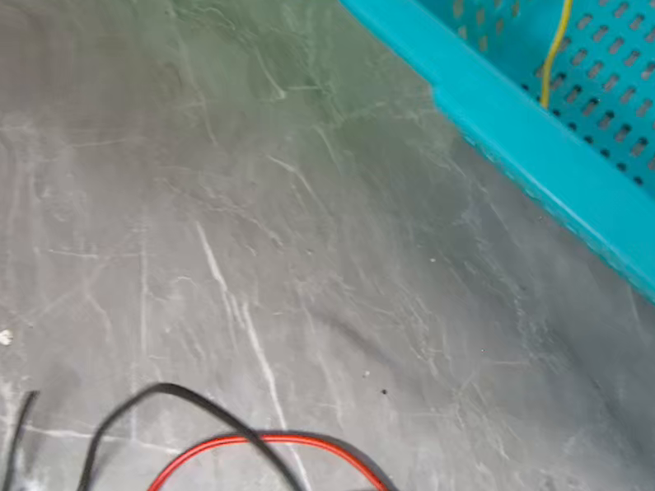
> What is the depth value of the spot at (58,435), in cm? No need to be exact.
24 cm.
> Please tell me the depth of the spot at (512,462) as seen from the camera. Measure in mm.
203 mm.
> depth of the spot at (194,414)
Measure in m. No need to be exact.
0.23 m.
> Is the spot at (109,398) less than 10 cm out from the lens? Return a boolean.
False
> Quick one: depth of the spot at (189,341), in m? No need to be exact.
0.24 m.
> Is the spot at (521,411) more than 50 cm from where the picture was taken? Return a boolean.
False
